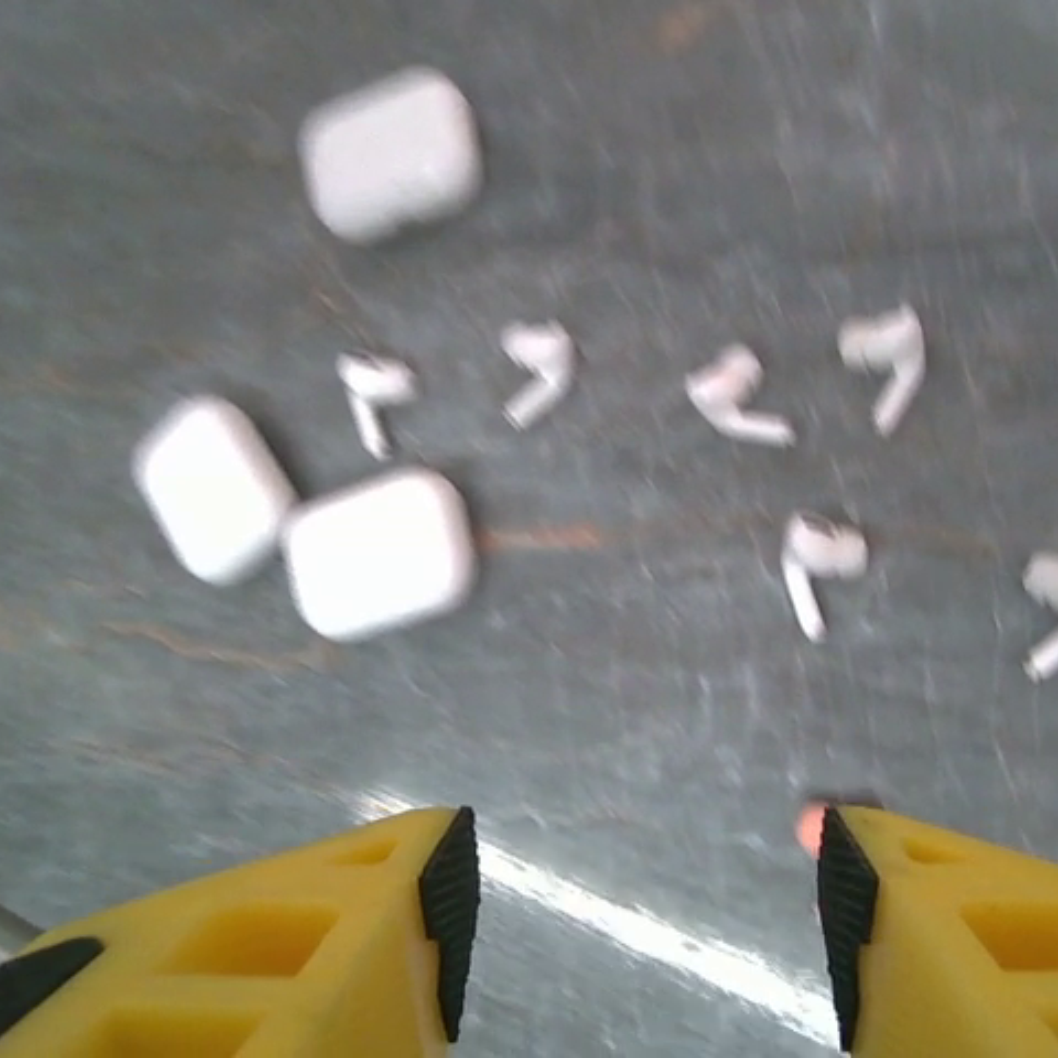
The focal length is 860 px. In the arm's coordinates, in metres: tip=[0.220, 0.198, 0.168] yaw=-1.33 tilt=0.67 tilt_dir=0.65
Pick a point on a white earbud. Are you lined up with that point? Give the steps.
White earbud: at (887, 342)
Spot straight below the gripper: (811, 729)
Error right in the picture: about 0.025 m
Error up in the picture: about 0.104 m
Picture right, in the arm's axes = (cos(yaw), sin(yaw)) = (cos(-1.33), sin(-1.33)) = (0.238, -0.971)
Picture up, in the arm's axes = (-sin(yaw), cos(yaw)) = (0.971, 0.238)
Move = error right * picture right + error up * picture up = 0.025 * (0.238, -0.971) + 0.104 * (0.971, 0.238) = (0.107, 0.000) m
Goal = tip + move = (0.220, 0.198) + (0.107, 0.000) = (0.327, 0.198) m
Distance to move = sqrt(0.107^2 + 0.000^2) = 0.107 m
Lined up (within 0.02 m)? 0.107 >= 0.02, so no
